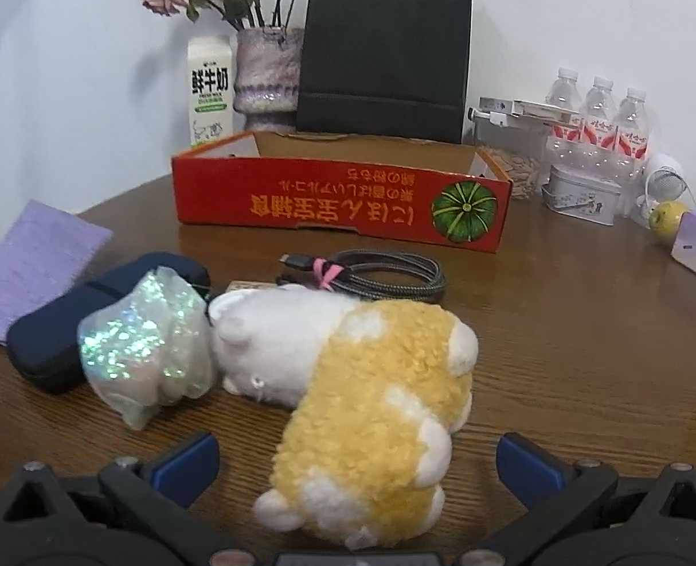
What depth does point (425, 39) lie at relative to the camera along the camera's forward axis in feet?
1.764

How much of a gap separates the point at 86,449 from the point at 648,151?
82.0cm

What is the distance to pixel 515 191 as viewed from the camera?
1.930 ft

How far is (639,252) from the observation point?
0.454m

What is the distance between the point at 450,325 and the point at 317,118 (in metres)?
0.573

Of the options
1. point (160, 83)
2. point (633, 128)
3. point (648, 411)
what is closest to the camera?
point (648, 411)

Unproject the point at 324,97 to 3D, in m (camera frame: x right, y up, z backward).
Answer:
(-0.038, 0.291, -0.622)

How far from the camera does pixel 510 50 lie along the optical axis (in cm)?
60.3

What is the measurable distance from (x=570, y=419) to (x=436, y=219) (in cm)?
23.1

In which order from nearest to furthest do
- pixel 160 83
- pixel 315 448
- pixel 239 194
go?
pixel 315 448 → pixel 239 194 → pixel 160 83

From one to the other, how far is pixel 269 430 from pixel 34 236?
26.9 cm

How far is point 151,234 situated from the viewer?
40.5cm

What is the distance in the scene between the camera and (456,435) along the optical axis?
18.4 centimetres

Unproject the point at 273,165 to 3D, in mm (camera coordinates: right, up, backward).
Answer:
(-69, 109, -381)

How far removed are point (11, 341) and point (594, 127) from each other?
29.49 inches

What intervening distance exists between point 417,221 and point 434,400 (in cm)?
28.0

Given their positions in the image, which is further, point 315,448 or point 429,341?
point 429,341

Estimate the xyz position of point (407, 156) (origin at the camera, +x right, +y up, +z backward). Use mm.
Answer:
(81, 178, -575)

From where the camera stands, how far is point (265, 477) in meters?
0.157

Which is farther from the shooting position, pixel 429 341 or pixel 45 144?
pixel 45 144

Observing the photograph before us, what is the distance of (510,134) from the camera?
55.8cm

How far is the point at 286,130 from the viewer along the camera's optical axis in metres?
0.675

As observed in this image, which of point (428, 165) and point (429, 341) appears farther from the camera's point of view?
point (428, 165)
